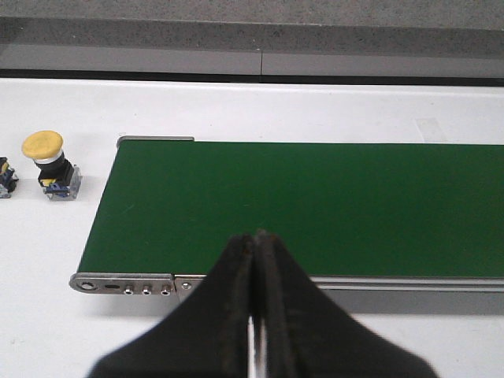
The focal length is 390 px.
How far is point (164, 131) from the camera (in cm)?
51.3
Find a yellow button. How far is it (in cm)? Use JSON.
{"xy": [42, 145], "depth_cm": 38.6}
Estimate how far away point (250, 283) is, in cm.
9.7
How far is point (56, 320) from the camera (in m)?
0.347
